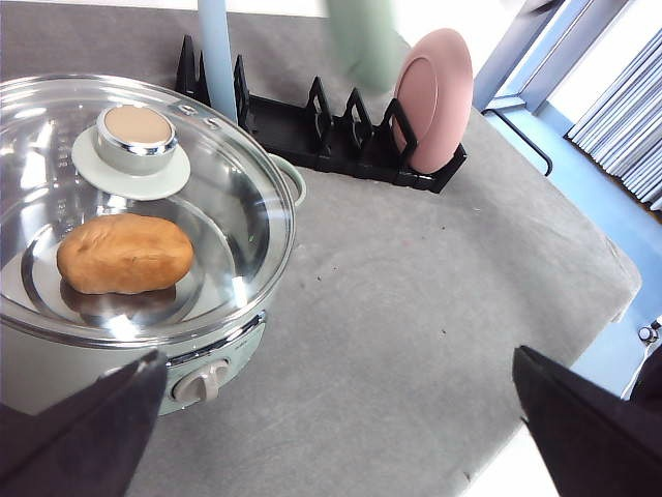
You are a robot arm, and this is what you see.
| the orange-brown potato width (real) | 61 mm |
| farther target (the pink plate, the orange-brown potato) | The pink plate |
